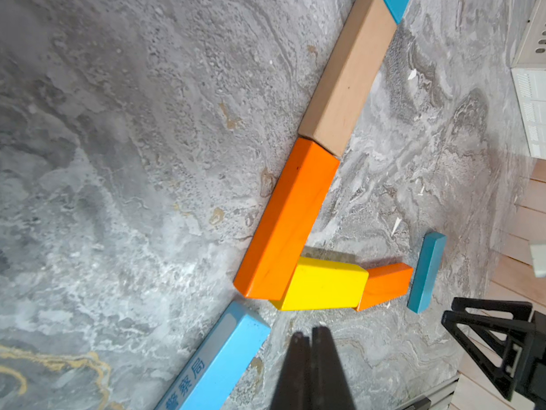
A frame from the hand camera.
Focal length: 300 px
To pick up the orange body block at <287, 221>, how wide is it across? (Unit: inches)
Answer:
1.2 inches.
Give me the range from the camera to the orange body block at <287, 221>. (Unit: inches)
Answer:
6.7 inches.
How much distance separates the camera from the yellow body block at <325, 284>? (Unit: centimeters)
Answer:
20.8 centimeters.
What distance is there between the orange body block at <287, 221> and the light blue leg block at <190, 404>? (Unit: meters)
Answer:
0.101 meters.
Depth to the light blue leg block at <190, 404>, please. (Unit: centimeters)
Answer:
15.5 centimeters.
